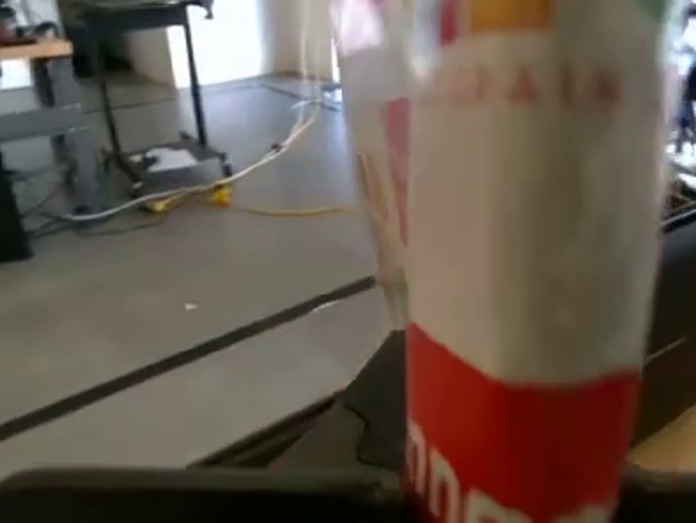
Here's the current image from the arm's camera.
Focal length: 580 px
Query: For this image, determine the depth of the surface at (278, 25). (Unit: m) A rough figure will do.
Result: Roughly 4.7 m
Query: Give the depth of the surface at (66, 327) relative to the camera. (Unit: m) A rough figure will do.
Result: Roughly 2.1 m
Query: How far does the camera sit from the surface at (41, 343), in m? A rough figure will do.
Result: Roughly 2.0 m
Query: Any idea how far the surface at (376, 433) is from the surface at (39, 390), in m? A rough figure will do.
Result: Roughly 2.0 m
Query: Now find how far the surface at (41, 343) is from the surface at (278, 25). (Unit: m) A rough figure will do.
Result: Roughly 3.5 m
Query: Can you estimate how far the surface at (54, 421) is from the surface at (57, 346), in m? A rough figure will do.
Result: Roughly 0.4 m
